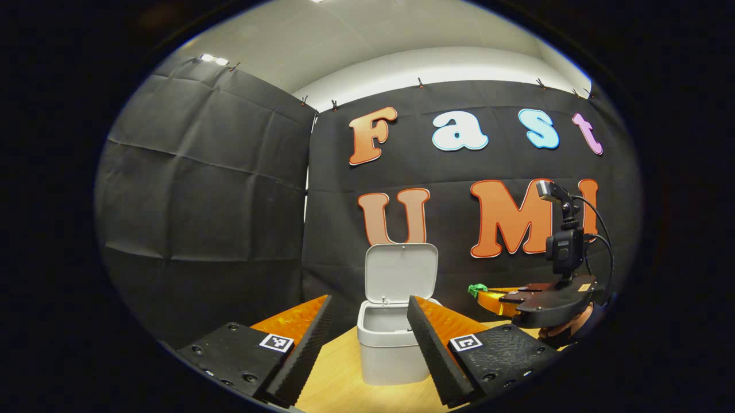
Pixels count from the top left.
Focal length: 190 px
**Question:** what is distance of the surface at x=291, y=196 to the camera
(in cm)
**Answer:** 94.5 cm

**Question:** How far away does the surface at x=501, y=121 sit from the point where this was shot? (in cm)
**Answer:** 60.7 cm

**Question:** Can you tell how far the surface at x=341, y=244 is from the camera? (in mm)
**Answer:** 935 mm

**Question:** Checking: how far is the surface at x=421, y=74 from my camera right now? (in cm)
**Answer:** 92.6 cm

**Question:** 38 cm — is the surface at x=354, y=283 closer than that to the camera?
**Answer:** no

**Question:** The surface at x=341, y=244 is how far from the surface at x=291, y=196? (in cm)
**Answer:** 40.5 cm

